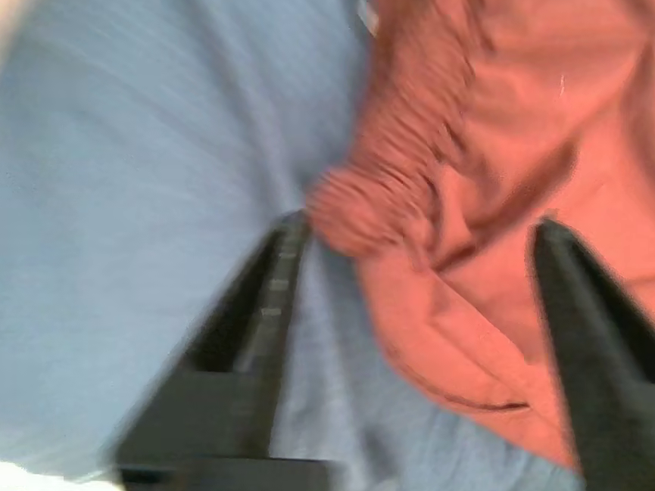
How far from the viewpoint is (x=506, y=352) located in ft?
0.76

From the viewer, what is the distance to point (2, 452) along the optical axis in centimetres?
24.3

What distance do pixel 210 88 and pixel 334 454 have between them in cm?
19.0

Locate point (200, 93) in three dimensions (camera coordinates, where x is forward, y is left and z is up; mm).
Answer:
(243, 60, 73)

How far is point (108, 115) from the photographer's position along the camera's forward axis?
23.5 cm

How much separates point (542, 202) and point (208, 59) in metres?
0.18

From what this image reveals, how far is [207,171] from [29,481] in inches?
6.66

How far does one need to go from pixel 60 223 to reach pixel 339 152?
135 millimetres

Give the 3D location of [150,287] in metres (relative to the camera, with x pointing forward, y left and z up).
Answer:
(0.237, 0.081, -0.019)

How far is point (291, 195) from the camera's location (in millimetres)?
251

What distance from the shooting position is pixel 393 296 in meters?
0.22

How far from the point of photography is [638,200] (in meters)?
0.28

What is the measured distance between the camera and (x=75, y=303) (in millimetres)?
235

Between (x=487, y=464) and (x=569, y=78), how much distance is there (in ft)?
0.74

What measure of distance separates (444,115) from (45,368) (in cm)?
22.1

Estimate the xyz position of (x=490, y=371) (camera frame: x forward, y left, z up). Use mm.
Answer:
(233, -79, -62)

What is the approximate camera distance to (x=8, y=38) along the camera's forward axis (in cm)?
24.8

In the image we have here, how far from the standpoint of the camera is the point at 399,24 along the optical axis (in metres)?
0.25
